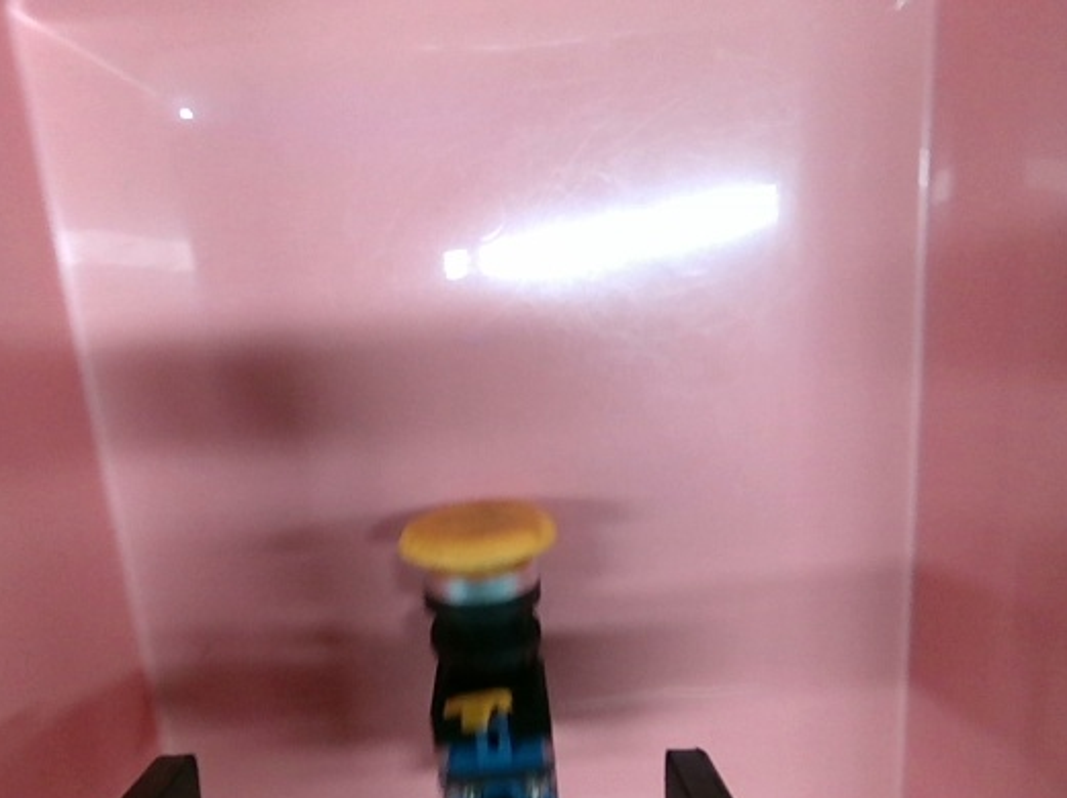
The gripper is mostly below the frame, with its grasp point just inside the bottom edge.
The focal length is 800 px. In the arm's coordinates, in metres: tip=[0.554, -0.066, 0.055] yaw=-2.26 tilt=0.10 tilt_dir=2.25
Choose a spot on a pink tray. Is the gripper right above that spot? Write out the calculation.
Pink tray: pixel (13, 512)
Where the gripper would land: (440, 751)
Gap right in the image: about -0.095 m
Gap up in the image: about 0.053 m
Image right, in the arm's axes = (cos(yaw), sin(yaw)) = (cos(-2.26), sin(-2.26)) = (-0.636, -0.772)
Image up, in the arm's axes = (-sin(yaw), cos(yaw)) = (0.772, -0.636)
Move = gap right * image right + gap up * image up = -0.095 * (-0.636, -0.772) + 0.053 * (0.772, -0.636) = (0.101, 0.040) m
Goal = tip + move = (0.554, -0.066) + (0.101, 0.040) = (0.655, -0.026) m
Distance to move = sqrt(0.101^2 + 0.040^2) = 0.109 m
Lined up (within 0.02 m)? 0.109 >= 0.02, so no
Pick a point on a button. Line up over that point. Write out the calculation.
Button: pixel (480, 666)
Where the gripper would land: (440, 751)
Gap right in the image: about 0.009 m
Gap up in the image: about 0.016 m
Image right, in the arm's axes = (cos(yaw), sin(yaw)) = (cos(-2.26), sin(-2.26)) = (-0.636, -0.772)
Image up, in the arm's axes = (-sin(yaw), cos(yaw)) = (0.772, -0.636)
Move = gap right * image right + gap up * image up = 0.009 * (-0.636, -0.772) + 0.016 * (0.772, -0.636) = (0.007, -0.017) m
Goal = tip + move = (0.554, -0.066) + (0.007, -0.017) = (0.561, -0.083) m
Distance to move = sqrt(0.007^2 + (-0.017)^2) = 0.018 m
Lined up to begin with (within 0.02 m)? 0.018 < 0.02, so yes
